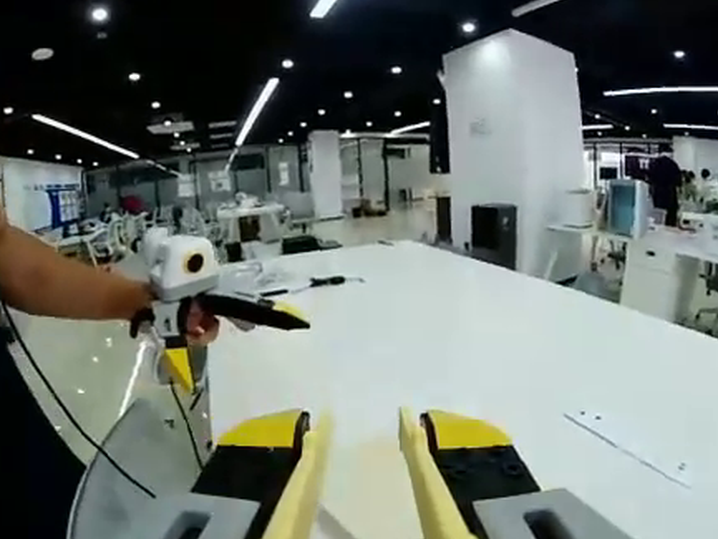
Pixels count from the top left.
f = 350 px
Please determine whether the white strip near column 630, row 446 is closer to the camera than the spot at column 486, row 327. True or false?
true
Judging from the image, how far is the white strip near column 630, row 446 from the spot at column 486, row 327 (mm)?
roughly 547 millimeters
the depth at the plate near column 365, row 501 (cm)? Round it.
roughly 40 centimeters
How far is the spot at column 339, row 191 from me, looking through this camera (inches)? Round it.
roughly 224 inches
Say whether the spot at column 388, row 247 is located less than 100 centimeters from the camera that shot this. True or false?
false
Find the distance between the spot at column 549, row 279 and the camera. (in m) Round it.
roughly 2.94 meters
